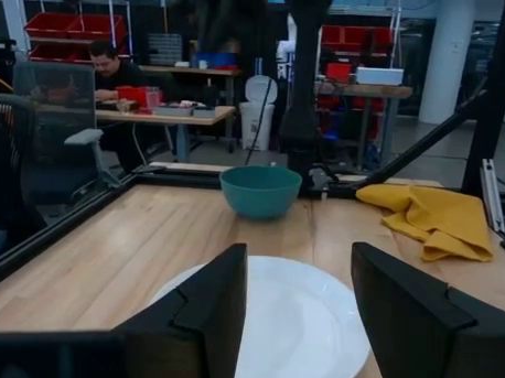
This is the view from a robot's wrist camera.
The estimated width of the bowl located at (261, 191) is 13.5cm.
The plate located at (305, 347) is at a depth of 35.8cm.
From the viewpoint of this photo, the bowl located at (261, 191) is 61.3cm away.
